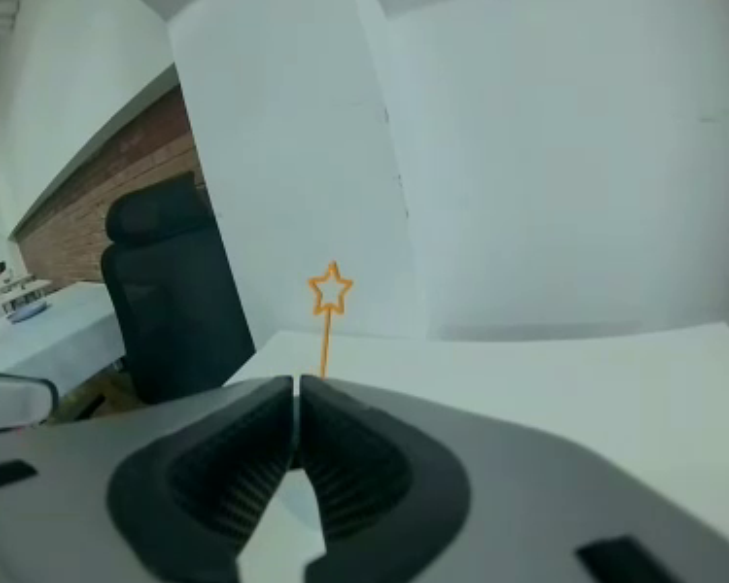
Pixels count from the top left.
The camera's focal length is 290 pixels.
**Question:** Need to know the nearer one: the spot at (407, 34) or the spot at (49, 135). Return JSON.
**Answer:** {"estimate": "spot at (407, 34)"}

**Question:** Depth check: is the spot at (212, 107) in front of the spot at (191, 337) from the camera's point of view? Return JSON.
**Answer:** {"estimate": true}

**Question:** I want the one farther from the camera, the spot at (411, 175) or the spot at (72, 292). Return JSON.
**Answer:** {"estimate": "spot at (72, 292)"}

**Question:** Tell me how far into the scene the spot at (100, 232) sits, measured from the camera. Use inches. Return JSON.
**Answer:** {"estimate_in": 45.0}

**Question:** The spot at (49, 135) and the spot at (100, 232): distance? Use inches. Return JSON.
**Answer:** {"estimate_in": 23.3}

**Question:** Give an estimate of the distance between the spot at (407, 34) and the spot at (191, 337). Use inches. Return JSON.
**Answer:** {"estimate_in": 35.1}

